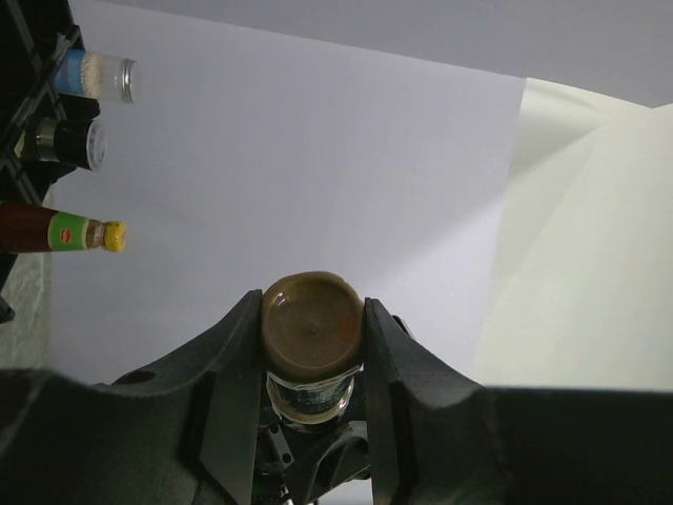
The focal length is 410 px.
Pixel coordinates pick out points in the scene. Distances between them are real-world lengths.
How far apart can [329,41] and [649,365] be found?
1.103 m

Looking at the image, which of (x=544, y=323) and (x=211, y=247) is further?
(x=544, y=323)

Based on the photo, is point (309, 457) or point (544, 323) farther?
point (544, 323)

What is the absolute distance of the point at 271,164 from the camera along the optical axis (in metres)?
0.778

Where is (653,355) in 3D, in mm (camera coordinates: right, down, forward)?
(816, 256, 1042)

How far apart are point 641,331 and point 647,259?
186 millimetres

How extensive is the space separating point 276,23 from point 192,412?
807mm

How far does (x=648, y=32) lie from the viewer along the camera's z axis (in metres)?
0.746

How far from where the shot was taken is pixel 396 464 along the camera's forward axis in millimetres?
66

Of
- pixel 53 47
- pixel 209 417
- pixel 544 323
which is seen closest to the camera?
pixel 209 417

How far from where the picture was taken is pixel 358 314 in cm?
12.9

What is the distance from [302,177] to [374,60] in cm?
26.9

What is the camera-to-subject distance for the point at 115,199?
2.382 ft

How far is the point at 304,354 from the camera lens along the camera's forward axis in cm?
12.1

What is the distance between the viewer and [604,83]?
0.890 m

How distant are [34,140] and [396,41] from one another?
24.56 inches

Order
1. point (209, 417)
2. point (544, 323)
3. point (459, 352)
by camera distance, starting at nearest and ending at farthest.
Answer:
point (209, 417), point (459, 352), point (544, 323)

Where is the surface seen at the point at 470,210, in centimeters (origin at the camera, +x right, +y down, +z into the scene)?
(28.7, -9.4, 87.1)

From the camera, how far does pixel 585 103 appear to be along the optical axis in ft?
2.963

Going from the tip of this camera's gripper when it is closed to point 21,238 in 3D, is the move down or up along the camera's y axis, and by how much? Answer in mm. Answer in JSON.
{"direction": "up", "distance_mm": 34}

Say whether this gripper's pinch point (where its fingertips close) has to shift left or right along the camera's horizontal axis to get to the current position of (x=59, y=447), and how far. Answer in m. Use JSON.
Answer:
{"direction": "left", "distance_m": 0.020}

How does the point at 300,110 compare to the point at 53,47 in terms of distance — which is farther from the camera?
the point at 300,110

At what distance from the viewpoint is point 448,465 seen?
0.153ft

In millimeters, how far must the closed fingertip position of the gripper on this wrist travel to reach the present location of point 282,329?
27

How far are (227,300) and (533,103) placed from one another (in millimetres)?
760

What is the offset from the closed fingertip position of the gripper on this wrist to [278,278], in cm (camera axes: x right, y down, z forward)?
(-10.5, 2.7, 65.2)

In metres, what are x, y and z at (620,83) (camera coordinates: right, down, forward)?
(0.624, -0.374, 0.889)
